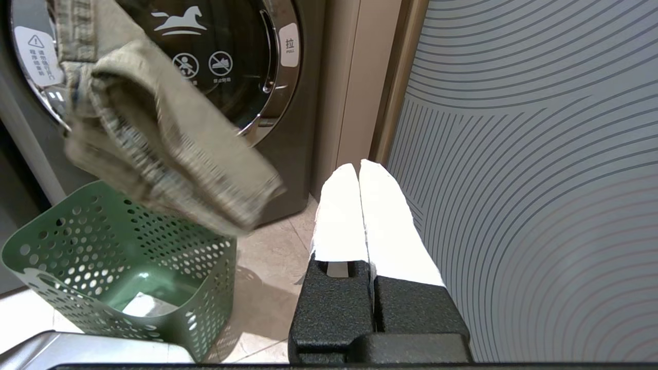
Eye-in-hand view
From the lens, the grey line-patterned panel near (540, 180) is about 42.0 cm away.
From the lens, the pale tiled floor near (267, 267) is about 101.0 cm away.
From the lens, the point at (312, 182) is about 118.8 cm away.
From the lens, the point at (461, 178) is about 52.2 cm away.
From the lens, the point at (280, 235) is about 111.3 cm away.
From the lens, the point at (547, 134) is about 39.9 cm away.
